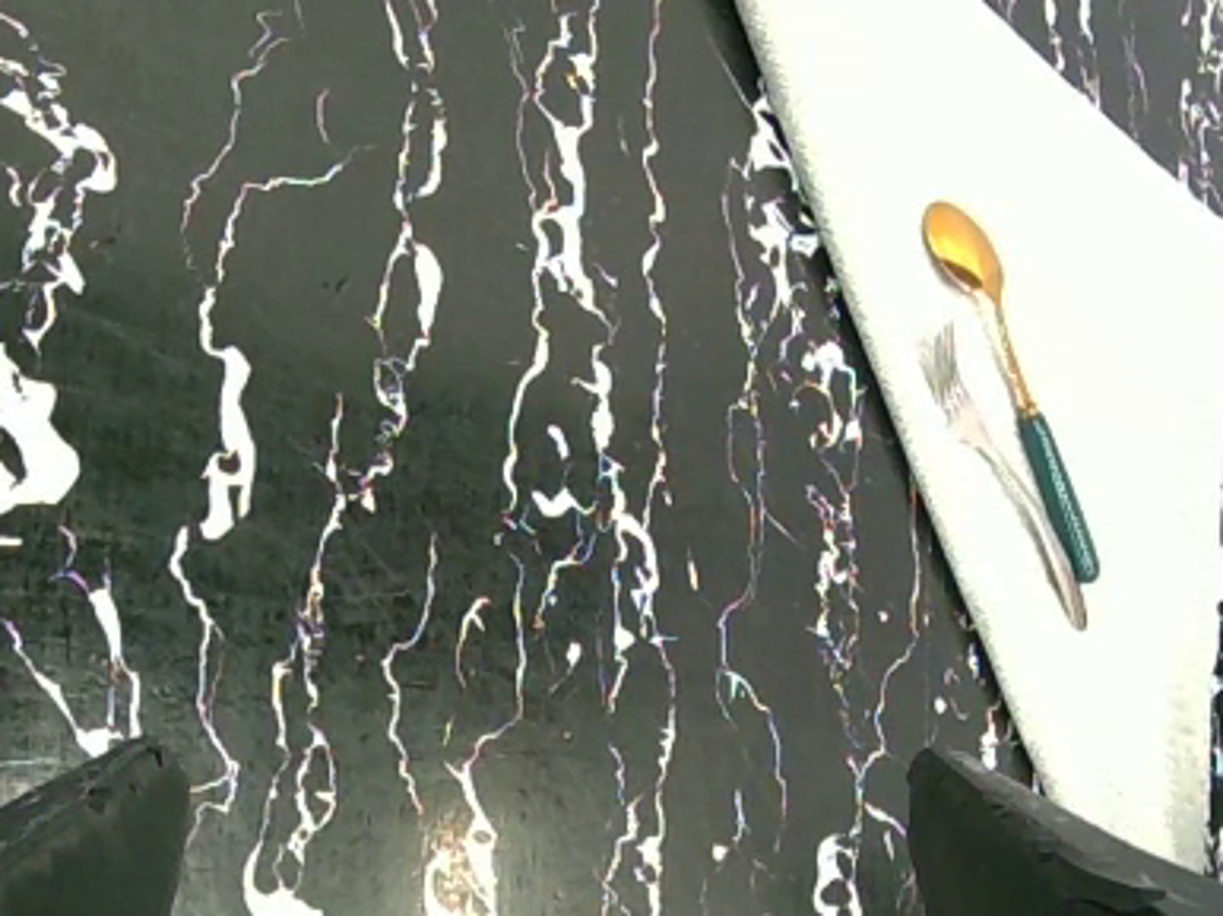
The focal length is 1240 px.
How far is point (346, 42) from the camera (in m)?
0.363
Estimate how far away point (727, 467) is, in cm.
44.3
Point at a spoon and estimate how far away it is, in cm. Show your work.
Location: (955, 239)
Edge pixels: (940, 204), (1095, 548)
Apparent span = √((1095 - 940)² + (548 - 204)²) = 377 px
Physical span ≈ 17.1 cm
Distance from the camera = focal length · physical span / apparent span = 1240 · 17.1 / 377 = 56.2 cm
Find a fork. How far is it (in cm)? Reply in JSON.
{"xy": [939, 356], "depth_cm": 52.0}
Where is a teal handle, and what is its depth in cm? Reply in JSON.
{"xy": [1040, 445], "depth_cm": 55.0}
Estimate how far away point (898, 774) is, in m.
0.485
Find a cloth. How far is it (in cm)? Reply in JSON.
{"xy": [914, 103], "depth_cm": 52.3}
